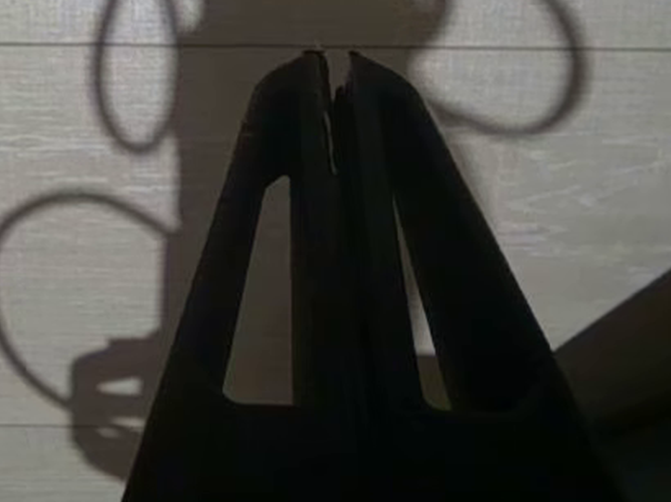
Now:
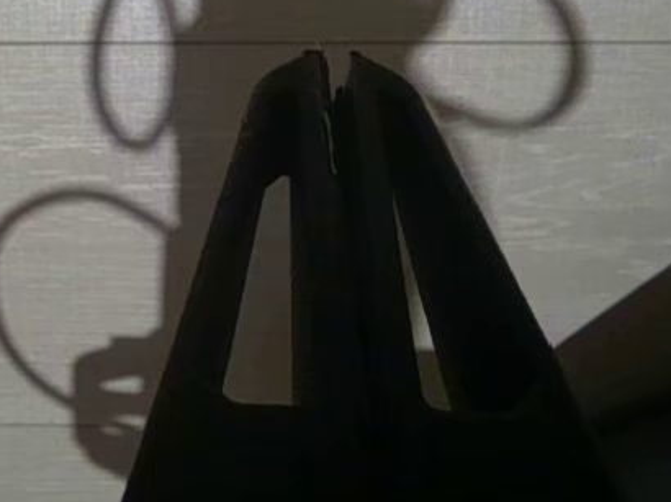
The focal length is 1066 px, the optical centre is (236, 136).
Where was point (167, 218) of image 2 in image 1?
[167, 220]
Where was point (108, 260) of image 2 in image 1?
[107, 262]
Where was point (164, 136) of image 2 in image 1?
[165, 139]
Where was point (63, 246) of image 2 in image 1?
[61, 247]
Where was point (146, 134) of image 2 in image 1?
[147, 137]
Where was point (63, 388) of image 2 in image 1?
[59, 389]
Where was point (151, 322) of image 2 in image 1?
[149, 324]
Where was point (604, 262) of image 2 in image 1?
[601, 268]
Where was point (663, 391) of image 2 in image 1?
[659, 398]
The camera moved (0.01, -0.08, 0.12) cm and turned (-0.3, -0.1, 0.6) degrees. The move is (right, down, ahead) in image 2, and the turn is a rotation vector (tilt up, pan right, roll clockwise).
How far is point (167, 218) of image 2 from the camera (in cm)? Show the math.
In image 1: (167, 220)
Lens distortion: small
Corrected for the turn = (167, 220) rotated by (0.3, 0.1, -0.6) degrees = (170, 215)
Shift in x = 170 - 167 = 3 px, too small to triangulate
Depth ≈ 47.8 cm
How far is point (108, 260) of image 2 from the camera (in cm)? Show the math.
In image 1: (107, 262)
Lens distortion: small
Corrected for the turn = (107, 262) rotated by (0.3, 0.1, -0.6) degrees = (110, 258)
Shift in x = 110 - 108 = 2 px, too small to triangulate
Depth ≈ 48.7 cm
